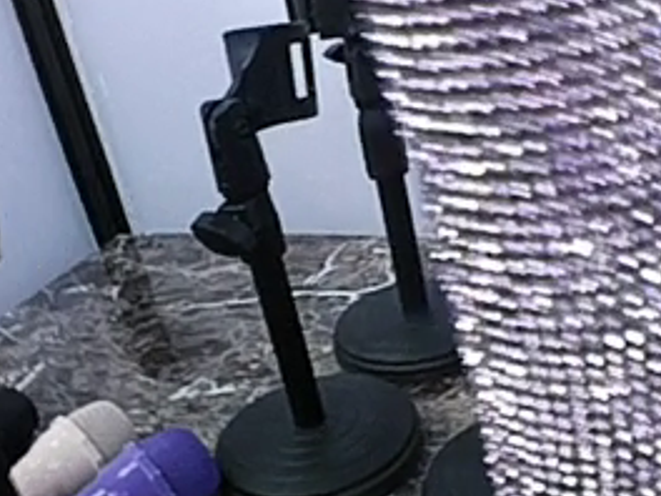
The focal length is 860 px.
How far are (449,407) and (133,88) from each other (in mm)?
507

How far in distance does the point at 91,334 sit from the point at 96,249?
277 mm

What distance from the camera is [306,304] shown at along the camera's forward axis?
619 mm

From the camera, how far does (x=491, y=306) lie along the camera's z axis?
9.7 cm

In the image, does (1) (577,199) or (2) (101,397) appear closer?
(1) (577,199)

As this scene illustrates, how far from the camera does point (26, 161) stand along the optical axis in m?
0.831

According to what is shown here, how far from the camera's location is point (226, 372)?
0.552 meters

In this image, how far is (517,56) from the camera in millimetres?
81

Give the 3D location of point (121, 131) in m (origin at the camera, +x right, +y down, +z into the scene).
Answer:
(-0.210, -0.121, 0.854)

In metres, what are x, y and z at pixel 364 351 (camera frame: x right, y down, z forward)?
(0.020, 0.061, 0.507)

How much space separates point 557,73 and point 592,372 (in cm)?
3.4

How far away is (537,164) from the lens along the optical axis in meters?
0.085

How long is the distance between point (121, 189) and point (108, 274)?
15.7 cm

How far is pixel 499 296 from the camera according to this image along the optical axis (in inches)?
3.73

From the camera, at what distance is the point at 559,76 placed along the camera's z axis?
8.1 centimetres

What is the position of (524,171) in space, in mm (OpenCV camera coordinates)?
(20, -8, 86)

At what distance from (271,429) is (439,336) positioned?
0.392 feet

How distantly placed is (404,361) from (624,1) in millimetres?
420

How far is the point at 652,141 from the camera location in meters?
0.082
